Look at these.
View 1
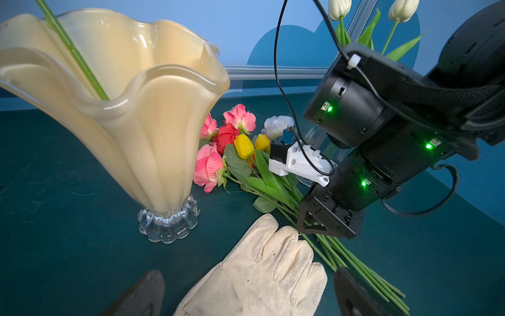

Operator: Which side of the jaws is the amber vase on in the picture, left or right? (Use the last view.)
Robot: left
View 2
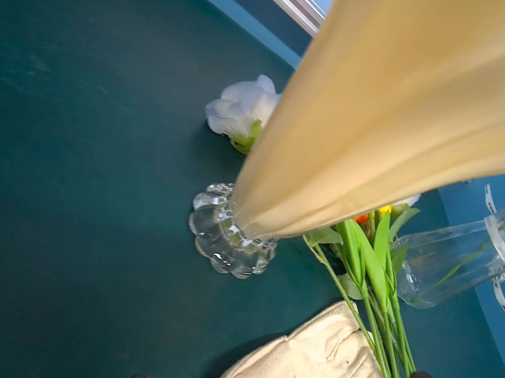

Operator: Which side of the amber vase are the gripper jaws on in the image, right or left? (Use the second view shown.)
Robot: left
